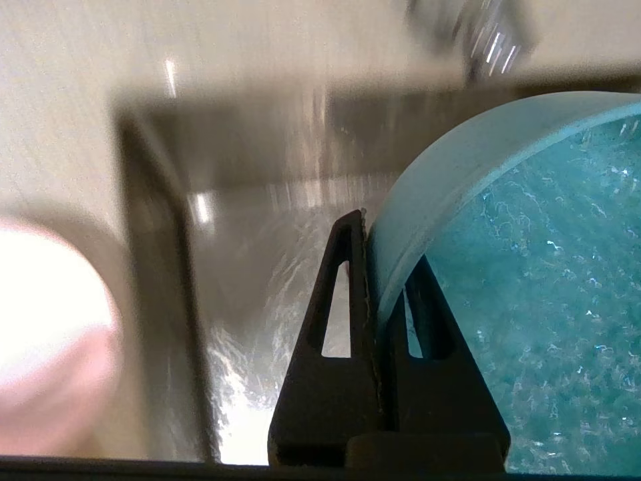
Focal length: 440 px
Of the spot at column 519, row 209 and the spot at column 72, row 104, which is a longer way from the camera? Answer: The spot at column 72, row 104.
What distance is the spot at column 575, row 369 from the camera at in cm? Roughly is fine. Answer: 16 cm.
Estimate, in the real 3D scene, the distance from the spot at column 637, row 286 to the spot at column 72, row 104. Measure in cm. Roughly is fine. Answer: 35 cm.
